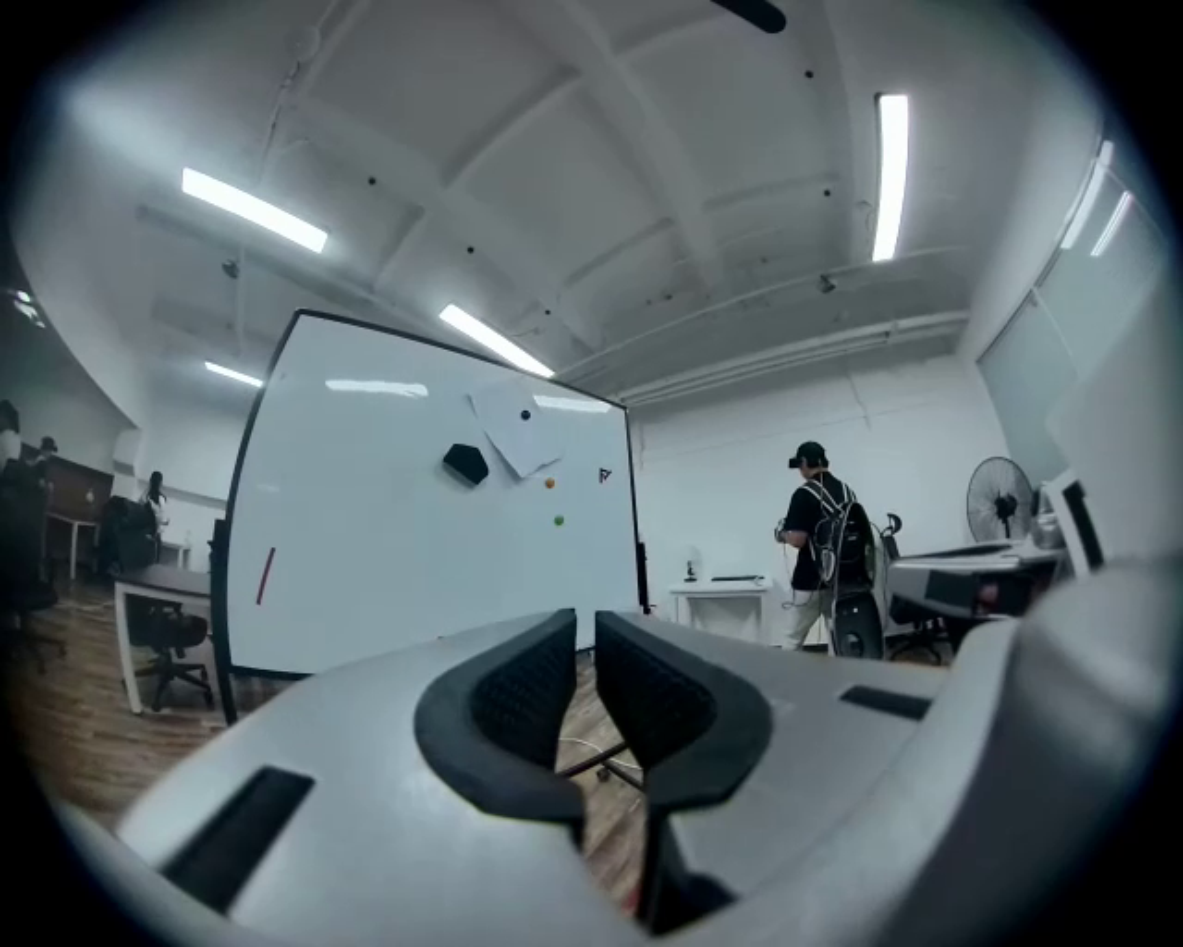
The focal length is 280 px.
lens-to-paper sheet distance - 0.852 meters.
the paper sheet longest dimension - 0.293 meters.
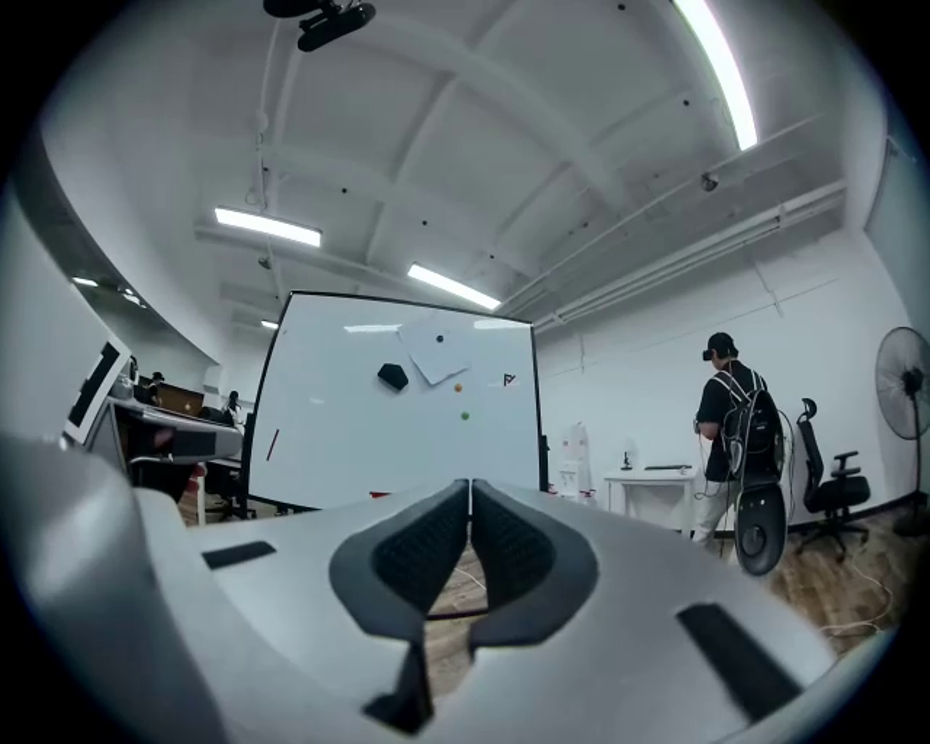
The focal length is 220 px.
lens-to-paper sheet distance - 0.929 meters.
